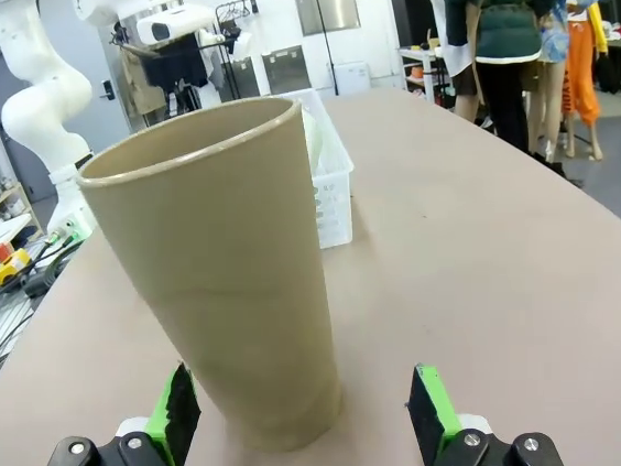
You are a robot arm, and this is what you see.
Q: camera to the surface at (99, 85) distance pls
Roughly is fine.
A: ~325 cm
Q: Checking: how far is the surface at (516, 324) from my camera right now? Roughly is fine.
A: ~23 cm
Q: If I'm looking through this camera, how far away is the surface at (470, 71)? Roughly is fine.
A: ~190 cm
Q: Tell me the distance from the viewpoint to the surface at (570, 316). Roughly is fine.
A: ~22 cm
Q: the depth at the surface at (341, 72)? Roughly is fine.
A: ~350 cm
